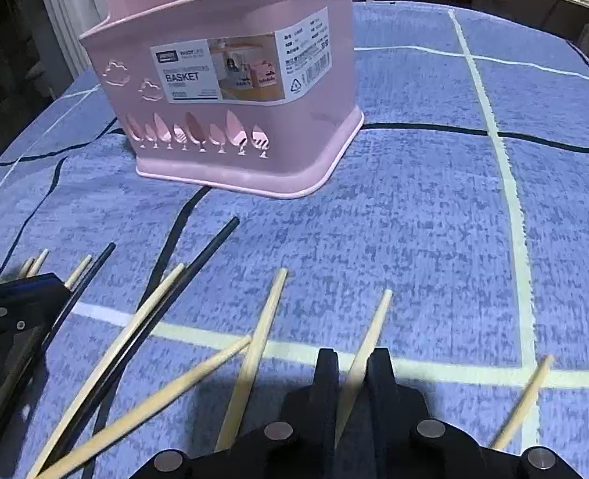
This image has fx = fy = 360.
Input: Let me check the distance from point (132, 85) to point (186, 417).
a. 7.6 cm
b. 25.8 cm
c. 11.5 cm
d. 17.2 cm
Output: d. 17.2 cm
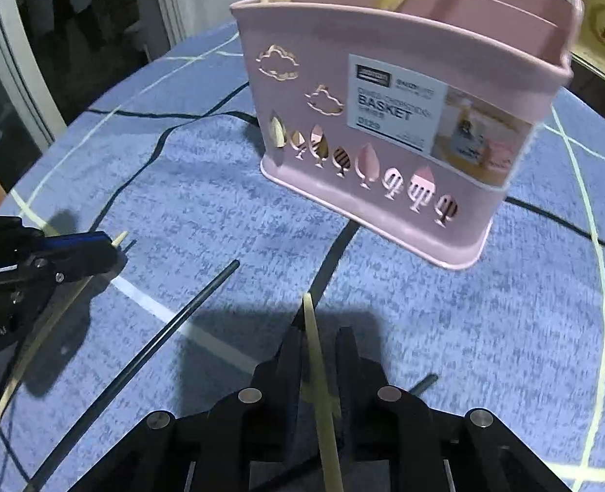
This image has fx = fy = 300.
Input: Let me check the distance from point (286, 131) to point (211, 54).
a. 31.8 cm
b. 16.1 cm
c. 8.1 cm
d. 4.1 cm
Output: a. 31.8 cm
